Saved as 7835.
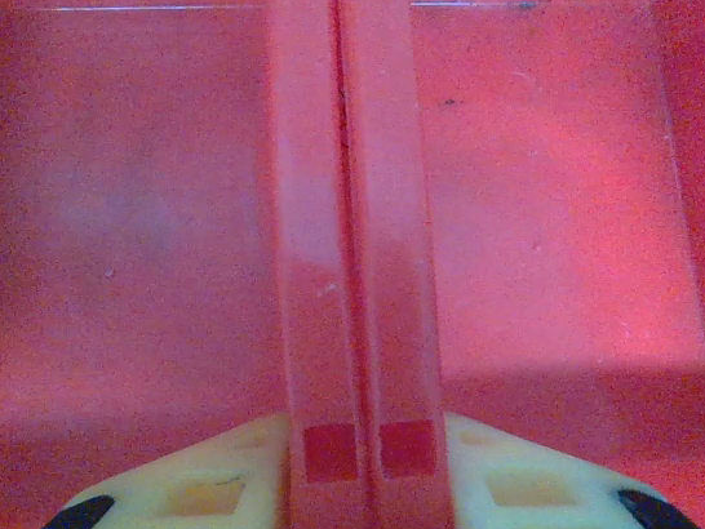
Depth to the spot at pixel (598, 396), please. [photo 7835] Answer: 12.9 cm
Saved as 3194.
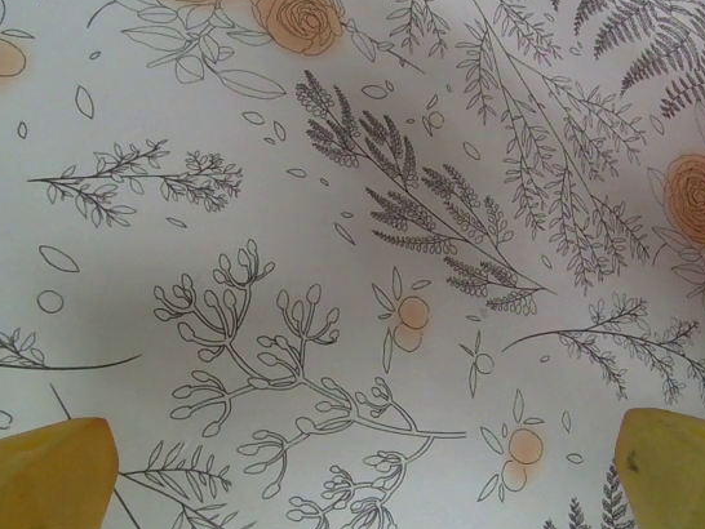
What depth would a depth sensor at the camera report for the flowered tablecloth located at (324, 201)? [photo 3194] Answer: 15.8 cm
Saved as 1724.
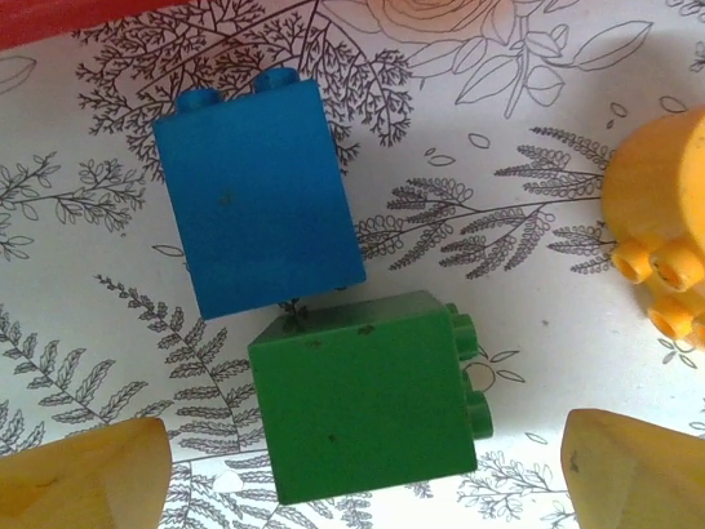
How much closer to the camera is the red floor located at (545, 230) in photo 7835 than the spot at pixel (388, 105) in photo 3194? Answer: 3.3 cm
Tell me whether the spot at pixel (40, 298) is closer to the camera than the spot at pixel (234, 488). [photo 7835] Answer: No
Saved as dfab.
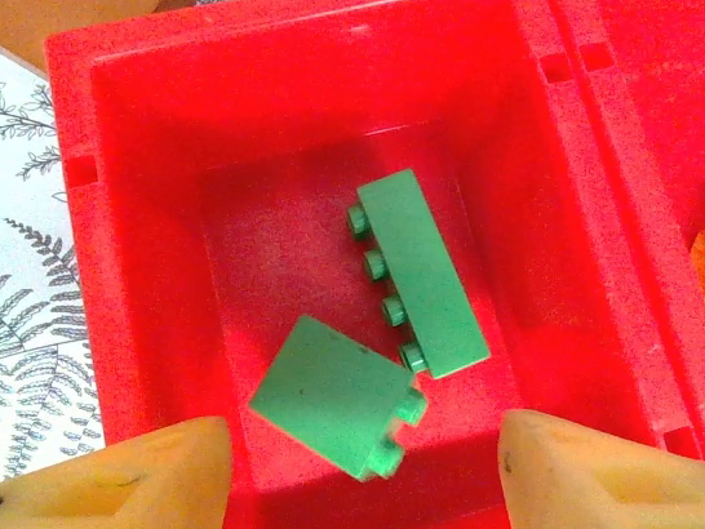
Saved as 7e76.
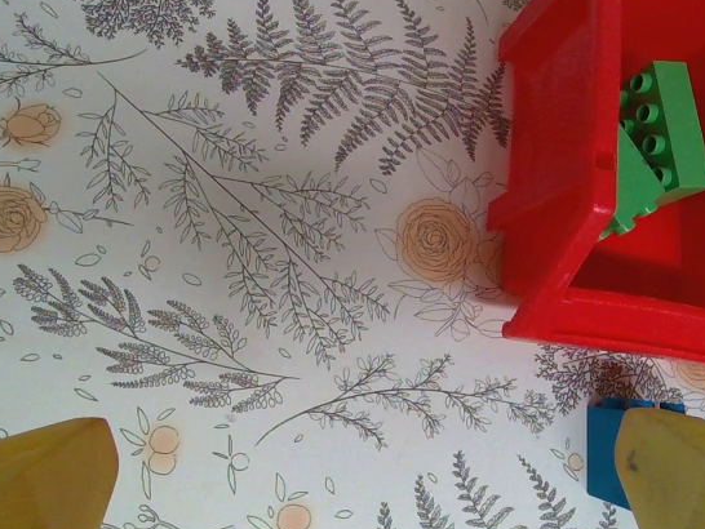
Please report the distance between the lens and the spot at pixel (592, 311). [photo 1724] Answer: 12.3 cm
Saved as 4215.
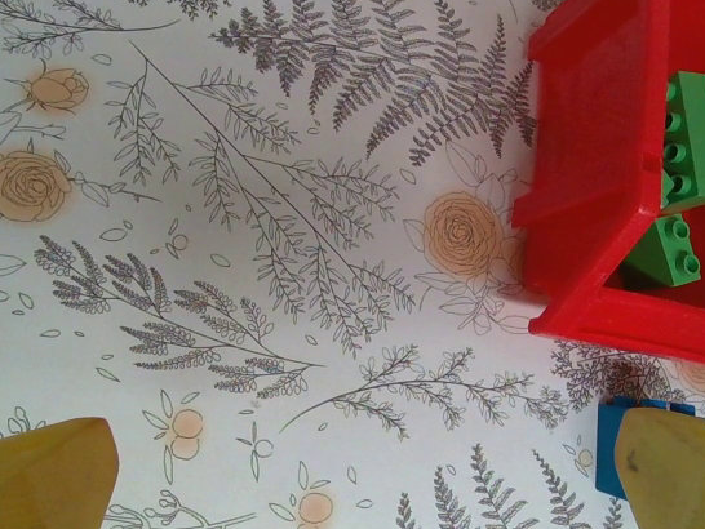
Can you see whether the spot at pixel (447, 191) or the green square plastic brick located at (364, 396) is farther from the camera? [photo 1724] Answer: The spot at pixel (447, 191)
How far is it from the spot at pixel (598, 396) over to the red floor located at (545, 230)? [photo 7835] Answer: 4.5 cm
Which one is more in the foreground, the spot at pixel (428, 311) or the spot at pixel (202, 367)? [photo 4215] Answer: The spot at pixel (202, 367)
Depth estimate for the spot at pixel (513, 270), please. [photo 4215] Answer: 23.4 cm
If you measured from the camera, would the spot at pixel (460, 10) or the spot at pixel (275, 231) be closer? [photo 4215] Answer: The spot at pixel (275, 231)
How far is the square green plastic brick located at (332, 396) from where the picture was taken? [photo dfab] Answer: 14.7 cm
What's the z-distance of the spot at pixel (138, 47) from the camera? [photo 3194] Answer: 14.9 cm
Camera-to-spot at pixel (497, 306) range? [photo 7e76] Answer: 23.0 cm
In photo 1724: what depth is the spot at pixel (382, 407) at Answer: 9.3 cm
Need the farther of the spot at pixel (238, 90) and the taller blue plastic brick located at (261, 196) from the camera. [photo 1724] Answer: The spot at pixel (238, 90)
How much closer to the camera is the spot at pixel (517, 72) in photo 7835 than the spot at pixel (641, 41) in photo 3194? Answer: 6.7 cm
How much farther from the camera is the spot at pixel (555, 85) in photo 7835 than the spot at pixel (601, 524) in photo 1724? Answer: 6.2 cm
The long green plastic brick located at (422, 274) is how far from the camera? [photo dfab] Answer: 15.4 cm
